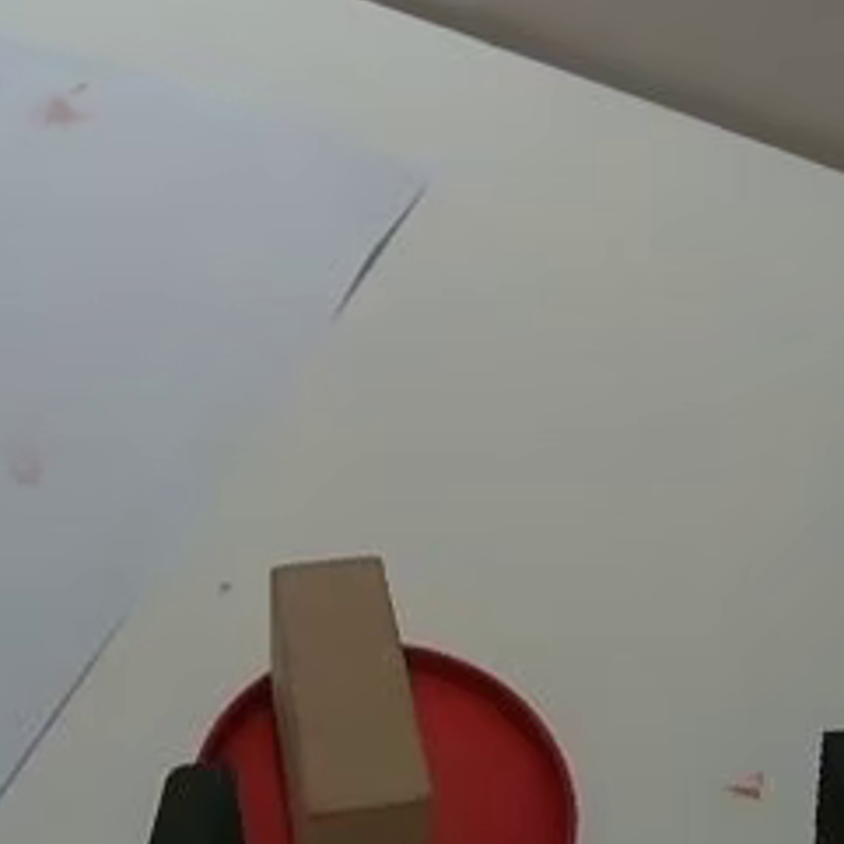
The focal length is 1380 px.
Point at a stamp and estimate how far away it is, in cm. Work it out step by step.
Pixel: (348, 730)
Edge pixels: (282, 744), (417, 723)
Size in pixels = √((417 - 282)² + (744 - 723)²) = 137 px
Physical size ≈ 2.1 cm
Depth = focal length × physical size / size in pixels = 1380 × 2.1 / 137 = 21.2 cm
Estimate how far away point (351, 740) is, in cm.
20.3
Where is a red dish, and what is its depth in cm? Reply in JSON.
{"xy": [495, 831], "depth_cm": 23.6}
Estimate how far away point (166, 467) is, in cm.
28.3
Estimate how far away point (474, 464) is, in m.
0.298
